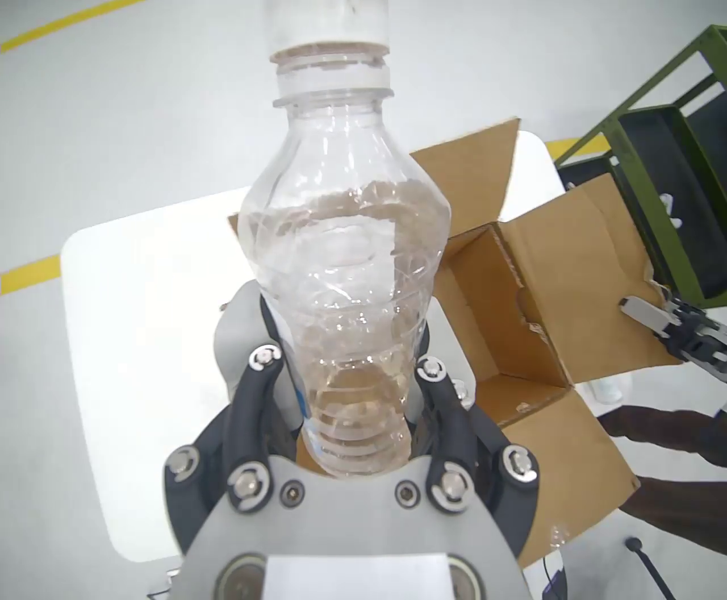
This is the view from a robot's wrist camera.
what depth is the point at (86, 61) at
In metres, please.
Maybe 1.177 metres.
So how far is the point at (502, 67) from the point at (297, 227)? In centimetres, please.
It's about 193.3 centimetres.
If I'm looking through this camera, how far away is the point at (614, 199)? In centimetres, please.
I'd estimate 29.5 centimetres.
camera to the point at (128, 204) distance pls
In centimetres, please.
Roughly 109.7 centimetres from the viewpoint.
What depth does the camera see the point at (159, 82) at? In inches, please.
It's 46.8 inches away.
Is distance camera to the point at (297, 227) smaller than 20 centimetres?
Yes
